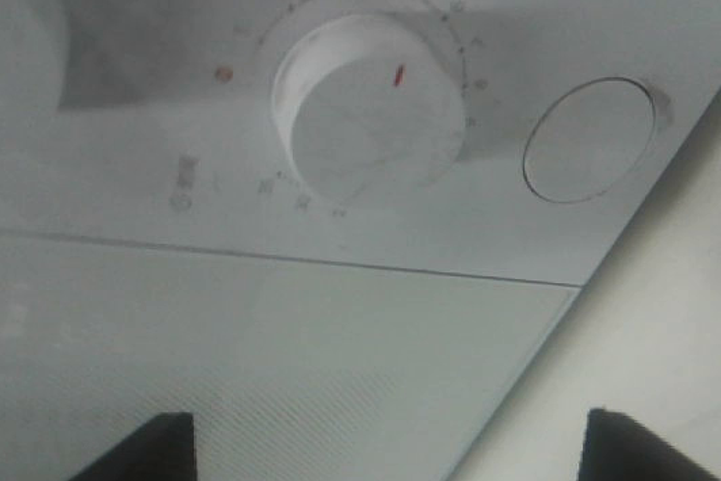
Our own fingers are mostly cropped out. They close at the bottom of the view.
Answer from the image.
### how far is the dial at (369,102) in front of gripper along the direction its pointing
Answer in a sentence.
Looking down the gripper's axis, the fingertips are behind the dial at (369,102) by 29 millimeters.

